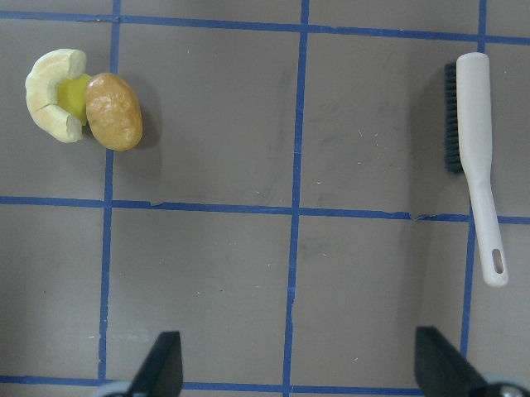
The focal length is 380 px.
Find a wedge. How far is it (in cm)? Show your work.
Location: (51, 104)
Endpoints: (52, 136), (56, 50)
Size in pixels = √((56 − 52)² + (136 − 50)²) = 86 px
Real size ≈ 9.8 cm
Depth = focal length × real size ÷ size in pixels = 380 × 9.8 ÷ 86 = 43.3 cm
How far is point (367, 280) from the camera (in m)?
0.511
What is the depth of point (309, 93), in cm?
50.0
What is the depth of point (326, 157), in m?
0.504
